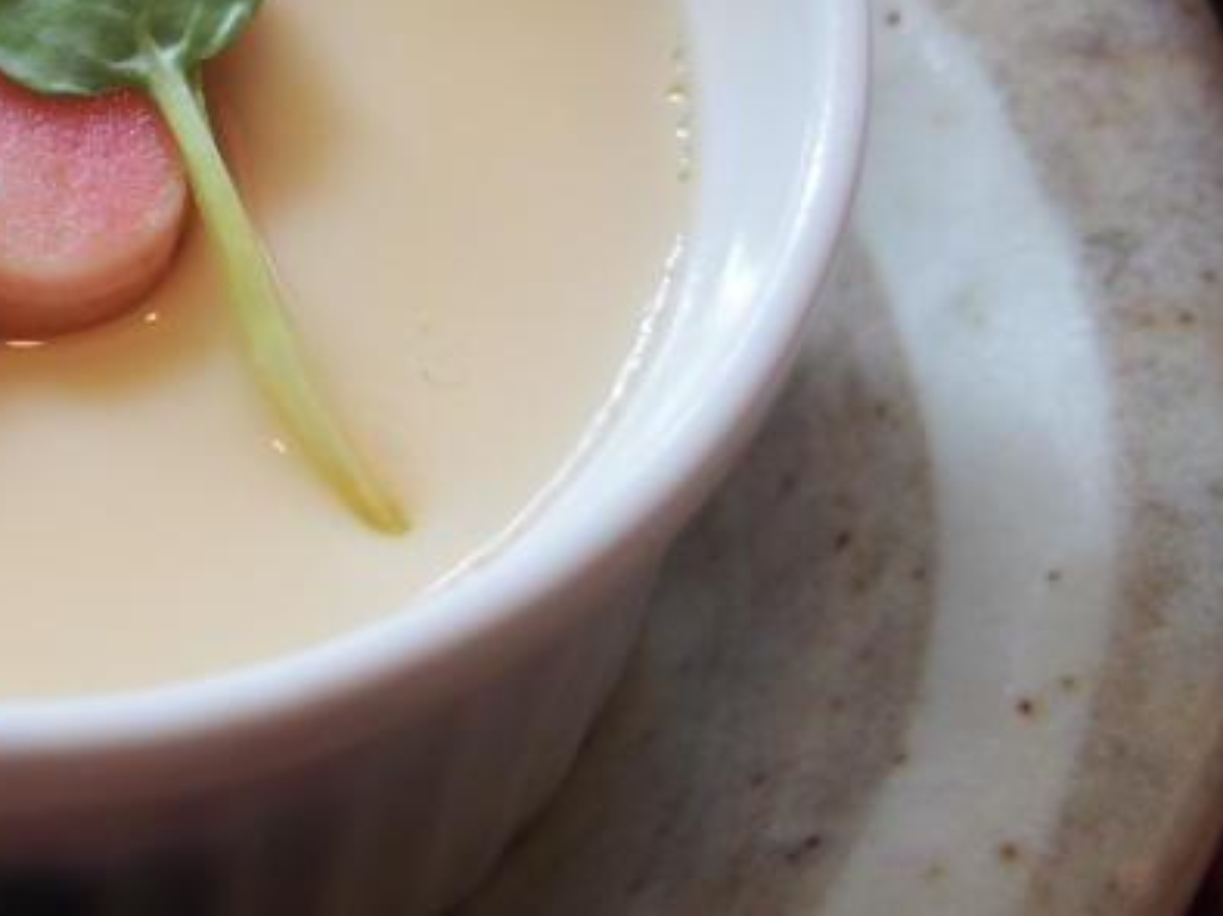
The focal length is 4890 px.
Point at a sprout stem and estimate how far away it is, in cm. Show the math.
Location: (262, 305)
Endpoints: (150, 38), (380, 529)
Size in pixels = √((380 - 150)² + (529 - 38)²) = 542 px
Physical size ≈ 2.4 cm
Depth = focal length · physical size / size in pixels = 4890 · 2.4 / 542 = 21.7 cm
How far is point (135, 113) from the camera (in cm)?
22.4
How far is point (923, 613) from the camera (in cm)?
23.1
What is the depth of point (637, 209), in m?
0.225
